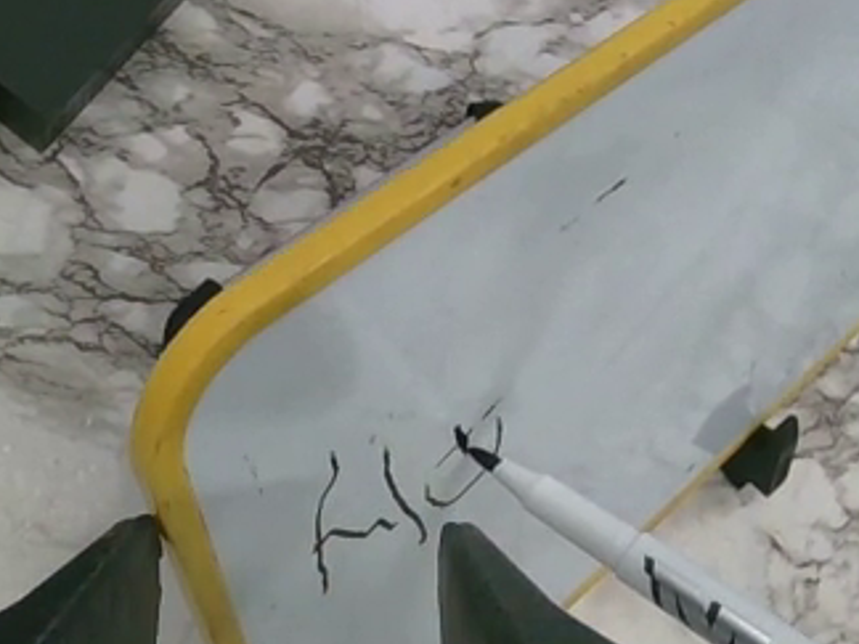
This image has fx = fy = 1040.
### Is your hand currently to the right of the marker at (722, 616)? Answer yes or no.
no

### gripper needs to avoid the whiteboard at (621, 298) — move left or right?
left

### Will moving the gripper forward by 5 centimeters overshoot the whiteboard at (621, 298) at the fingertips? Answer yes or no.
no

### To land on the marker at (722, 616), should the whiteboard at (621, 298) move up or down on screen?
down

